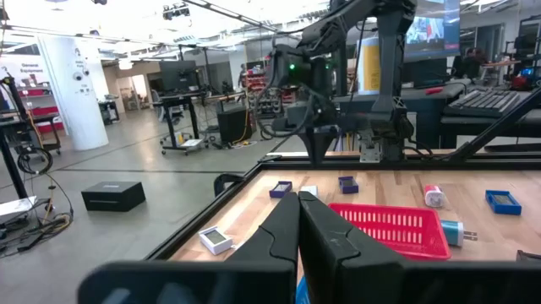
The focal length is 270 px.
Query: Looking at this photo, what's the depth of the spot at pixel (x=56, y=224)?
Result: 2.47 metres
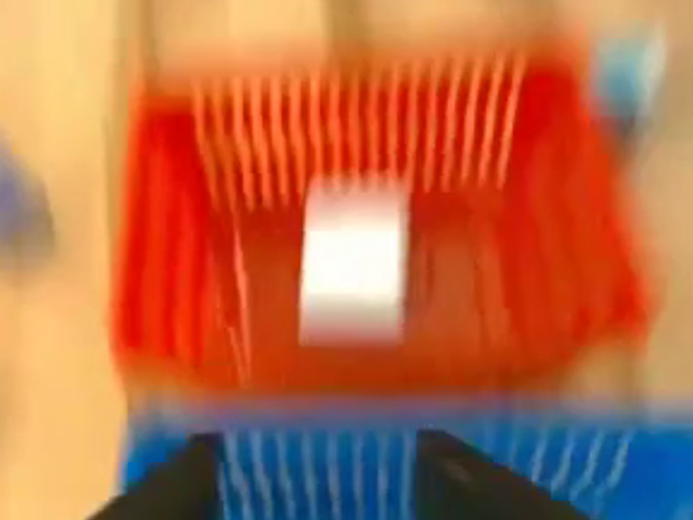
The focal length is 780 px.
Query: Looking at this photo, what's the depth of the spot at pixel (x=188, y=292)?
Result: 0.27 metres
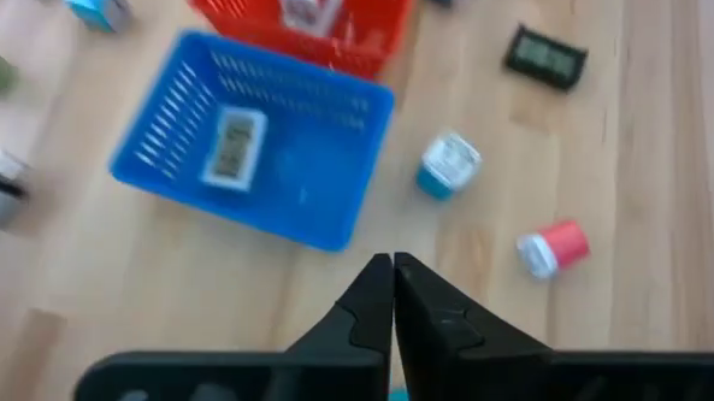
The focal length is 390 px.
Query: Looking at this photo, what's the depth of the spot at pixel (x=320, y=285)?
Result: 0.28 metres
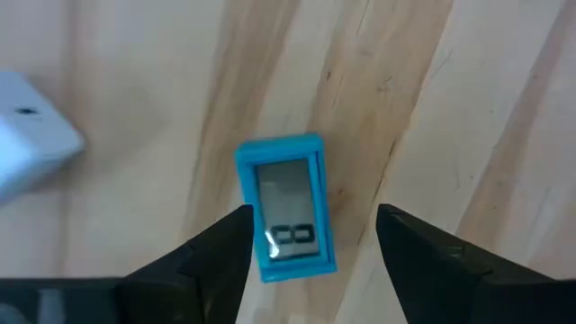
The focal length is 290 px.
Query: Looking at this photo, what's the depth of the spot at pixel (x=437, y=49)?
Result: 0.12 metres
